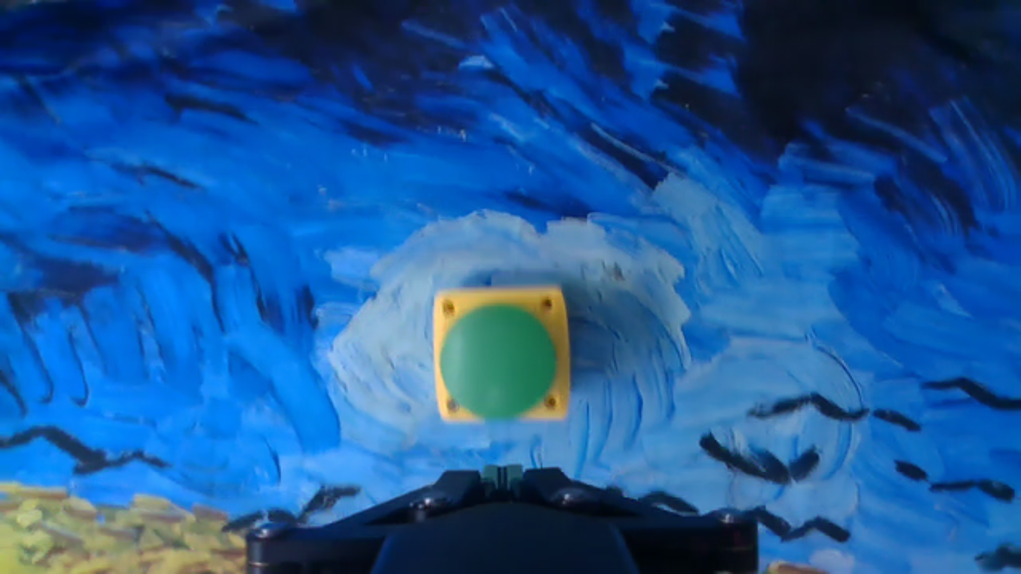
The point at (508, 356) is 3.3 in above the table.
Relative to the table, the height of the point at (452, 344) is 3.3 in.
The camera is 16.9 in above the table.
